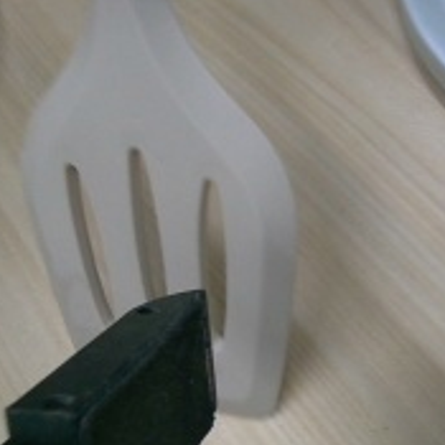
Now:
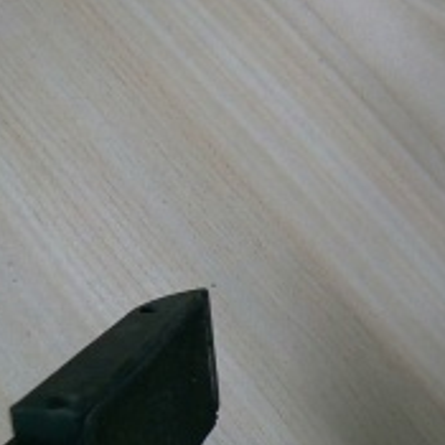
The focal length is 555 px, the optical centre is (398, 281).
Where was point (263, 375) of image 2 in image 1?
out of view
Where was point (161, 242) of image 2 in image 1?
[341, 390]
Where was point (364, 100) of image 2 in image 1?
out of view
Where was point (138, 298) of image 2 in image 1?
[322, 438]
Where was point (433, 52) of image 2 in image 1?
out of view
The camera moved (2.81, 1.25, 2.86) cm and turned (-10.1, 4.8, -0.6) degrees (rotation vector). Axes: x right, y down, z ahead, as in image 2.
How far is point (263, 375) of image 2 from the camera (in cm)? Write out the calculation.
Match in image 1: out of view, so can't triangulate
Depth ~ 13.4 cm
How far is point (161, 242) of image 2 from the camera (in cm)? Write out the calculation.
Match in image 1: (341, 390)
Lens distortion: small
With the camera's turn undone = (341, 390) rotated by (10.1, -4.8, 0.6) degrees = (294, 291)
Shift in x = 294 - 161 = 133 px
Pixels from centre = 294 - 398 = -104 px
Depth = (focal length * move right - pixels from centre * move ahead) / shift = (555 * 2.81 - (-104) * 2.86) / 133 = (1559.55 - (-297.44)) / 133 = 1856.99 / 133 = 14.0 cm
